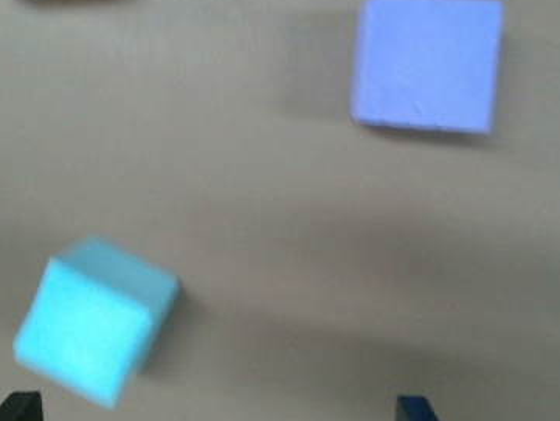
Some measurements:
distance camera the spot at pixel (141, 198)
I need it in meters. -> The depth is 0.375 m.
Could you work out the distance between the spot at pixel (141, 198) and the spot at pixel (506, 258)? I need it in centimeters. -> Approximately 22.6 cm.
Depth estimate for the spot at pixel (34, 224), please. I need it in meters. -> I'd say 0.384 m.
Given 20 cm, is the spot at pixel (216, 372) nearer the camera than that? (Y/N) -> N
